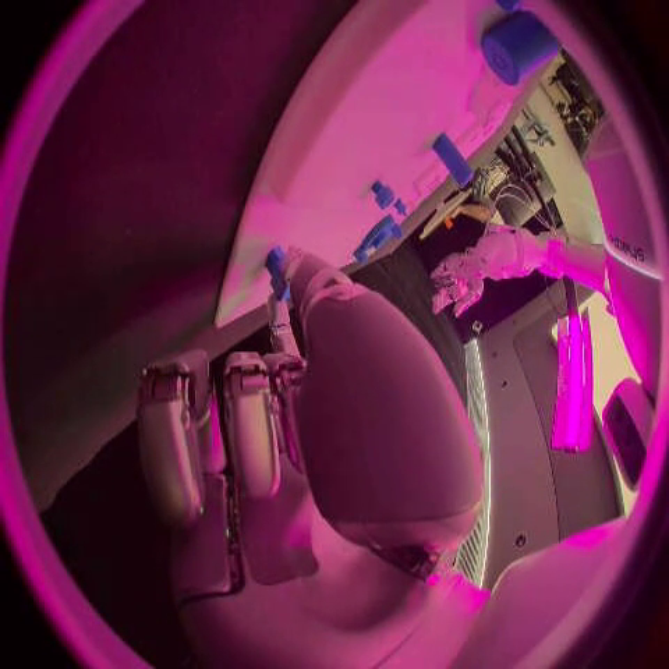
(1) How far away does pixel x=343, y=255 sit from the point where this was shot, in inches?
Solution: 11.0in.
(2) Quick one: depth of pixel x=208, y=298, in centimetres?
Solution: 11.5cm.
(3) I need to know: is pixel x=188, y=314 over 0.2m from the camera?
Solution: No.
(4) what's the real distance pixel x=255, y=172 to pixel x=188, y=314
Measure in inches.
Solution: 3.5in.
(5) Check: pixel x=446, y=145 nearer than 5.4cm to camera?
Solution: No.
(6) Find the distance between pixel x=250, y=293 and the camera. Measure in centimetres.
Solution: 15.3cm.
